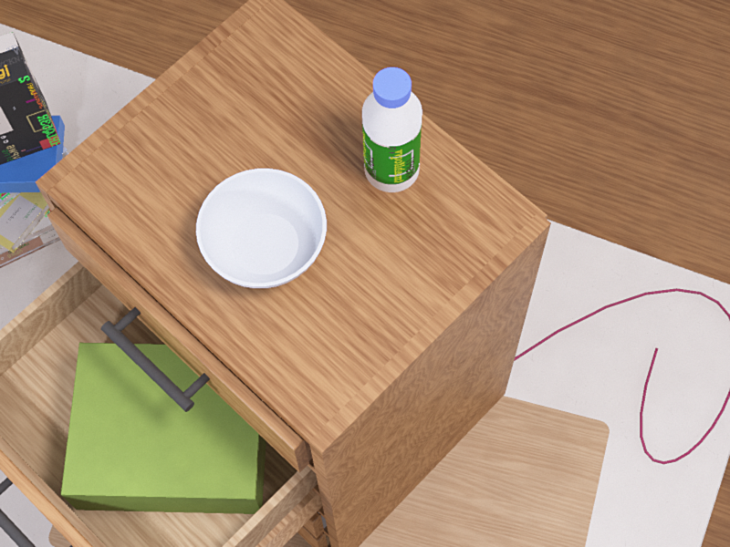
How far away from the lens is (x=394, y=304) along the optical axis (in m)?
1.104

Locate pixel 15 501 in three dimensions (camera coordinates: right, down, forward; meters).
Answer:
(-0.414, 0.271, 1.540)

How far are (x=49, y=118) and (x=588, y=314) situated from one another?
707 mm

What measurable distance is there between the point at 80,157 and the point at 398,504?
0.599 m

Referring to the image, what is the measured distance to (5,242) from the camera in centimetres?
162.9

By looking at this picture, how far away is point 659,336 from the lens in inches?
63.26

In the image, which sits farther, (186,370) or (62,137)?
(62,137)

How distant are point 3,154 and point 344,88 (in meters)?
0.600

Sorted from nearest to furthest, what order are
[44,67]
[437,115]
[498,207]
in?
[498,207] < [44,67] < [437,115]

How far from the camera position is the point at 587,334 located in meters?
1.610

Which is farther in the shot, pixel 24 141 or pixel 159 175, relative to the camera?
pixel 24 141

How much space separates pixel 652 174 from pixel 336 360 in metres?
1.536

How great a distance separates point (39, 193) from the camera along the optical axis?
1.656 m

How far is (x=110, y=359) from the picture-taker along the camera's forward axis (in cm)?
121.9

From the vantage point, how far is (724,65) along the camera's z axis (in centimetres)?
257.7

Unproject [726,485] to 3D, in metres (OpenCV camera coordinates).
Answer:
(0.626, 0.367, 2.247)

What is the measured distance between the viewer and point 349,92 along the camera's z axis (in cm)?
118.6

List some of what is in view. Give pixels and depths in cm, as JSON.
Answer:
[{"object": "box", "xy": [156, 440], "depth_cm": 118.7}]
